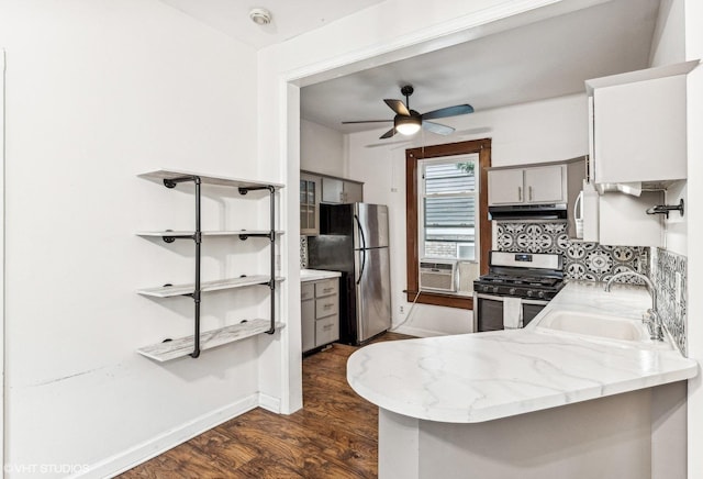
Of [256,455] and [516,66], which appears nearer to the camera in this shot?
[256,455]

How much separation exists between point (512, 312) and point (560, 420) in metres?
2.53

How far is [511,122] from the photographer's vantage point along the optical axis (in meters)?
4.29

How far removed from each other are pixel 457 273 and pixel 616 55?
8.65 ft

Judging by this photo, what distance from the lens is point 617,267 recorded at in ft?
12.3

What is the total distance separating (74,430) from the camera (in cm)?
199

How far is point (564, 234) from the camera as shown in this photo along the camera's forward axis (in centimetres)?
407

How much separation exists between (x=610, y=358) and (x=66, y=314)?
8.14 ft

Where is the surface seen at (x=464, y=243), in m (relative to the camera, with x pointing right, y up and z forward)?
(1.39, -0.05, 4.71)

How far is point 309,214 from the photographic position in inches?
175

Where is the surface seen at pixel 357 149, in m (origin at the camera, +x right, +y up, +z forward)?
(0.09, 1.26, 5.41)

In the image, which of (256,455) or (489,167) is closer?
(256,455)

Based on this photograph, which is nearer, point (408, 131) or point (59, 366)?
point (59, 366)

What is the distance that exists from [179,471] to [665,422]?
7.68 feet

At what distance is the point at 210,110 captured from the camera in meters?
2.64

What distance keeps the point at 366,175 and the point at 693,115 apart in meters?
4.19

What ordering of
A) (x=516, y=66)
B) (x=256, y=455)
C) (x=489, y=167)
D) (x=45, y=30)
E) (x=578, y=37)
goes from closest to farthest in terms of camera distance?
(x=45, y=30) → (x=256, y=455) → (x=578, y=37) → (x=516, y=66) → (x=489, y=167)

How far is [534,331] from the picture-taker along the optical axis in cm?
185

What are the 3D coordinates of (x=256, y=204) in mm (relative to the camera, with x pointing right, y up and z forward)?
(-729, 265, 2938)

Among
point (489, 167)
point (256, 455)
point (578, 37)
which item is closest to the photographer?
point (256, 455)

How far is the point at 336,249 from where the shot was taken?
4.64 metres

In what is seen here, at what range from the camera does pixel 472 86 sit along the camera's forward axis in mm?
3701

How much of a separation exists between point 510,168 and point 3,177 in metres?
4.01
